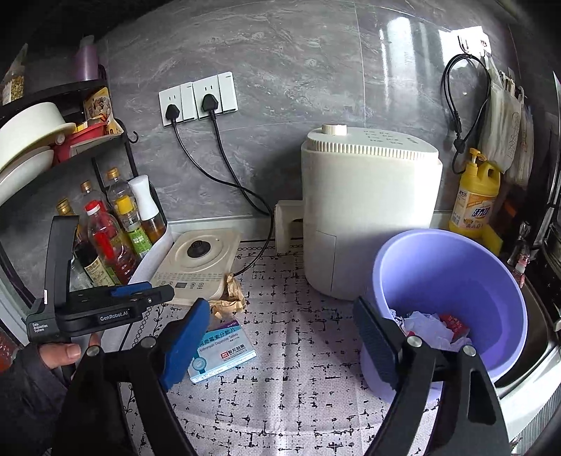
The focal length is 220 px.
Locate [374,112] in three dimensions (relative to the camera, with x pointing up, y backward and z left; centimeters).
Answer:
(26.6, -35.9, -19.5)

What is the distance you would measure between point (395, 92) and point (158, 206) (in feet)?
2.015

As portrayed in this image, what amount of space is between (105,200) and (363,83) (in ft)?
2.264

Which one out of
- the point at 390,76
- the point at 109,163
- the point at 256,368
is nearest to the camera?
the point at 256,368

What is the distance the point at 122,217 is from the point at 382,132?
554 millimetres

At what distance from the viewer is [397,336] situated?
0.076 metres

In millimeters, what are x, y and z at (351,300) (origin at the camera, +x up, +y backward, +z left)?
(-100, -339, -120)

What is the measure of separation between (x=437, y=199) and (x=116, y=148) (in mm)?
856

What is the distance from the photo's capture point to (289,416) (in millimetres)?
205

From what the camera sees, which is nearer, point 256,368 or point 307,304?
point 256,368

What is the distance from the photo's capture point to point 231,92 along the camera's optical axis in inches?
13.52

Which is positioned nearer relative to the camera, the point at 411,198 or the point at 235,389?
the point at 411,198

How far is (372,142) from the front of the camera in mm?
226

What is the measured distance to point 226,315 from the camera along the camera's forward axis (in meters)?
0.351

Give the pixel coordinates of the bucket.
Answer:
(491, 277)

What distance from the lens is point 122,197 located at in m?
0.384

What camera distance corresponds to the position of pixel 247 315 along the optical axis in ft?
1.140

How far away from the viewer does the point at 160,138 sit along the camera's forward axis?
0.404 metres
